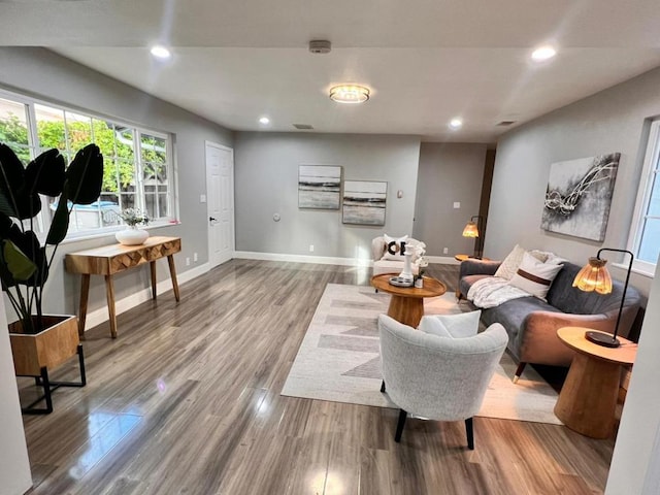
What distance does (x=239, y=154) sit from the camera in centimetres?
633

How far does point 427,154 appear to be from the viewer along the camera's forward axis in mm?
6605

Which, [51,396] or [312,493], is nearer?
[312,493]

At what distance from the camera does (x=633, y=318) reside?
2.31 meters

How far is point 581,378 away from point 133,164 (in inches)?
190

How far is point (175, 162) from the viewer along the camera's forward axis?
4500 mm

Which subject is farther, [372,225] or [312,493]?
[372,225]

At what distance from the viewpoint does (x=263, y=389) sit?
2.36 m

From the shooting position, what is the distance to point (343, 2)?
1401 millimetres

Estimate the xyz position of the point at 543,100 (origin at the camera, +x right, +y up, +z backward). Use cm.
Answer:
(234, 161, -345)

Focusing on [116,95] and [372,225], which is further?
[372,225]

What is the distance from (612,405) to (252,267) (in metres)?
5.18

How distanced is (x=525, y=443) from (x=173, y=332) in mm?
3083

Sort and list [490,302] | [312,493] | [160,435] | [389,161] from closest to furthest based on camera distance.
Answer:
[312,493]
[160,435]
[490,302]
[389,161]

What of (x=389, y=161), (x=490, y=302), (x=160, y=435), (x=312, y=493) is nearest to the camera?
(x=312, y=493)

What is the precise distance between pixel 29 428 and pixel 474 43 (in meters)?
3.42

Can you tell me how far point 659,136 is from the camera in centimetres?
254

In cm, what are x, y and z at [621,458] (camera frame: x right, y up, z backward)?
(127, -92, -137)

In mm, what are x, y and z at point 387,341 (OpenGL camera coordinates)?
(329, -543, -1814)

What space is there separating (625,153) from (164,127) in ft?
16.5

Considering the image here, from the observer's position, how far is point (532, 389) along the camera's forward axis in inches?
97.6

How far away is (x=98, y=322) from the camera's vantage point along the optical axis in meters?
3.31

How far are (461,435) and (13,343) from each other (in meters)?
2.83
